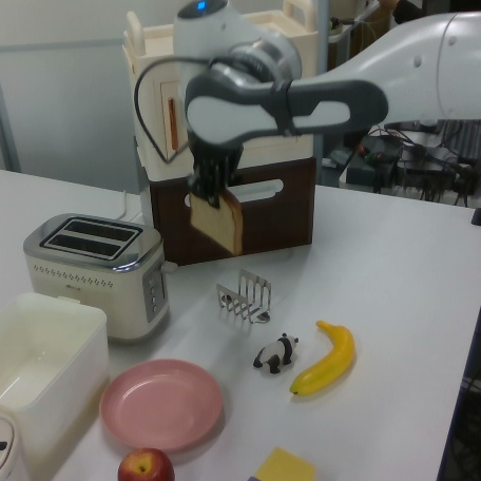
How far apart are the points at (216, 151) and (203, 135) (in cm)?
16.5
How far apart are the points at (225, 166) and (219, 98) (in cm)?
28.0
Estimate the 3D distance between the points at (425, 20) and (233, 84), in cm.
21.9
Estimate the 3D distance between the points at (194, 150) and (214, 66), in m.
0.209
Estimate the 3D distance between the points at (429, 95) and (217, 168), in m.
0.406
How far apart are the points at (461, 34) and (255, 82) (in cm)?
23.9
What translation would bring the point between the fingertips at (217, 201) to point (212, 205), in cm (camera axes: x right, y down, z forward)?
-1.1, 0.7, -2.2
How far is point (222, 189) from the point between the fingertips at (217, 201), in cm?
2.8
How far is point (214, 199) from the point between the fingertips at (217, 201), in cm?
2.8
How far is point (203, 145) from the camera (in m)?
0.979
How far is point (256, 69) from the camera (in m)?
0.799
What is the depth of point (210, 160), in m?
1.015
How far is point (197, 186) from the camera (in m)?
1.014
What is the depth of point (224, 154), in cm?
99.3
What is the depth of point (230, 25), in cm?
83.1
